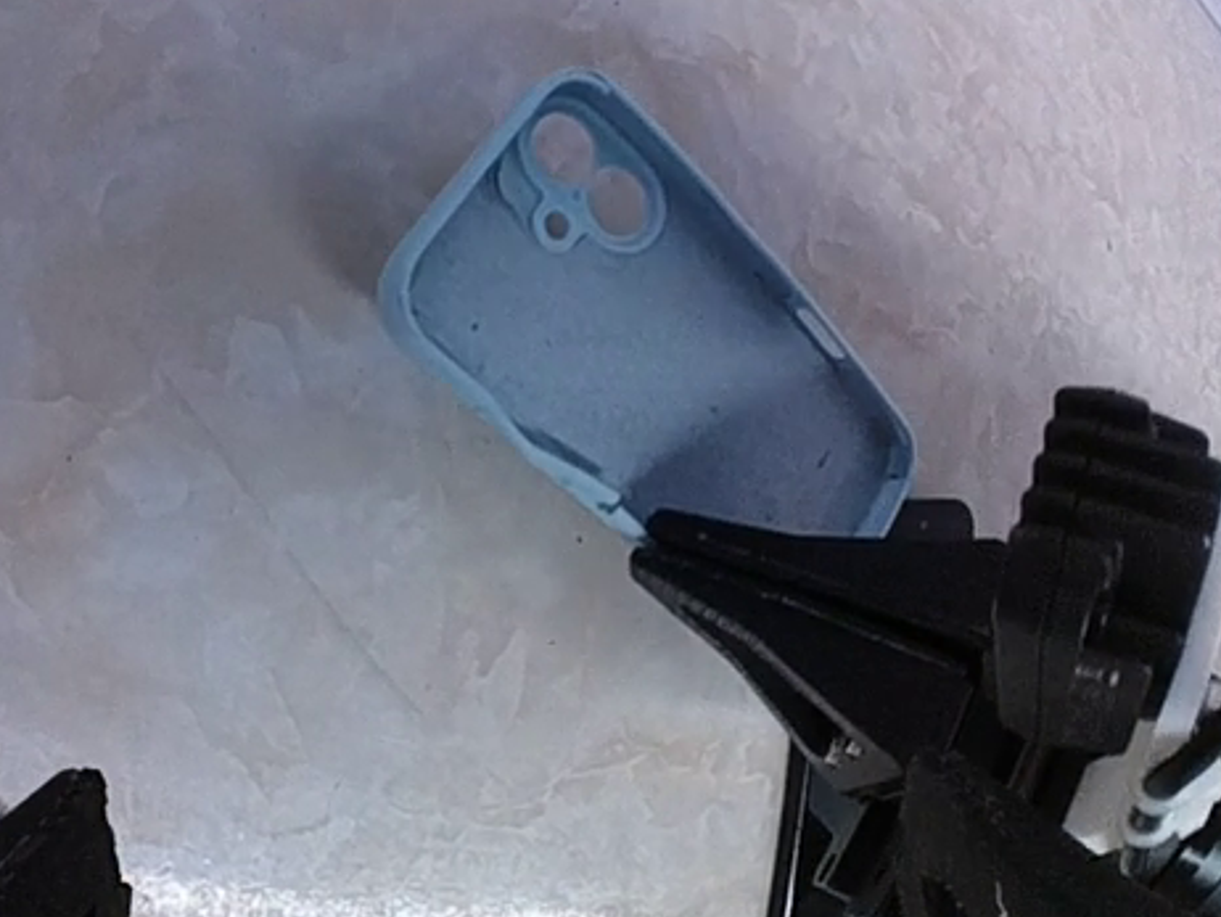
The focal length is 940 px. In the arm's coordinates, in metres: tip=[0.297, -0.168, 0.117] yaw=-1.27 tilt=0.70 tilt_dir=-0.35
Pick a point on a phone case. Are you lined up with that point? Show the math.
Phone case: pixel (580, 284)
Where the gripper would land, going straight down: (275, 640)
Error right in the image ≈ 0.061 m
Error up in the image ≈ 0.076 m
Image right, in the arm's axes = (cos(yaw), sin(yaw)) = (cos(-1.27), sin(-1.27)) = (0.296, -0.955)
Image up, in the arm's axes = (-sin(yaw), cos(yaw)) = (0.955, 0.296)
Move = error right × image right + error up × image up = 0.061 × (0.296, -0.955) + 0.076 × (0.955, 0.296) = (0.091, -0.036) m
Goal = tip + move = (0.297, -0.168) + (0.091, -0.036) = (0.388, -0.204) m
Distance to move = √(0.091² + (-0.036)²) = 0.098 m
Lined up (within 0.02 m)? 0.098 ≥ 0.02, so no
